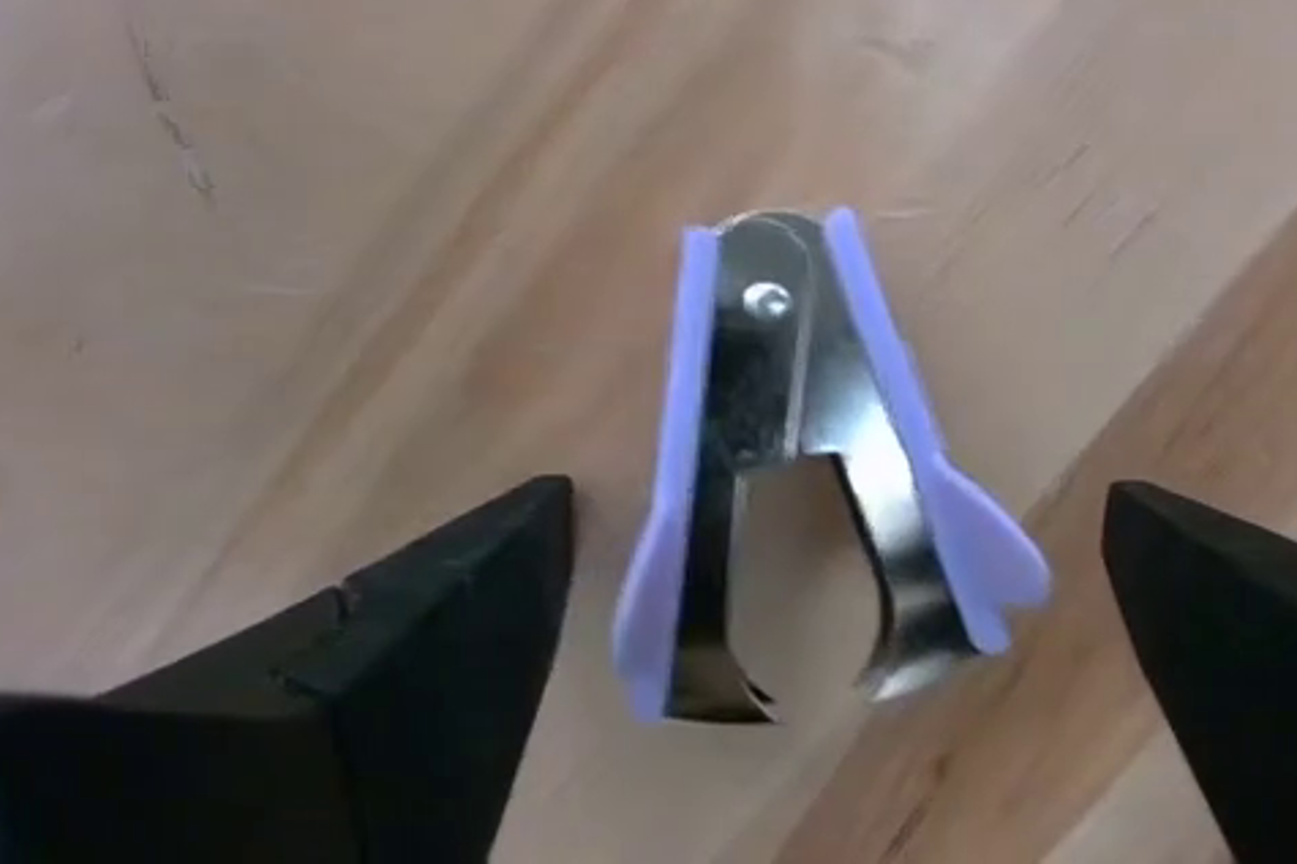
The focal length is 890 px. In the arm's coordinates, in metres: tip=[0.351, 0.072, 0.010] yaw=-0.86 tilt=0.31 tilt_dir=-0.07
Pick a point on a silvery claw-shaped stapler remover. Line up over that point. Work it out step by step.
Silvery claw-shaped stapler remover: at (794, 388)
Where the gripper would land: (842, 535)
Error right in the image ≈ -0.008 m
Error up in the image ≈ 0.020 m
Image right, in the arm's axes = (cos(yaw), sin(yaw)) = (cos(-0.86), sin(-0.86)) = (0.652, -0.758)
Image up, in the arm's axes = (-sin(yaw), cos(yaw)) = (0.758, 0.652)
Move = error right × image right + error up × image up = -0.008 × (0.652, -0.758) + 0.020 × (0.758, 0.652) = (0.010, 0.019) m
Goal = tip + move = (0.351, 0.072) + (0.010, 0.019) = (0.361, 0.091) m
Distance to move = √(0.010² + 0.019²) = 0.021 m
Lined up before moving (within 0.02 m)? 0.021 ≥ 0.02, so no
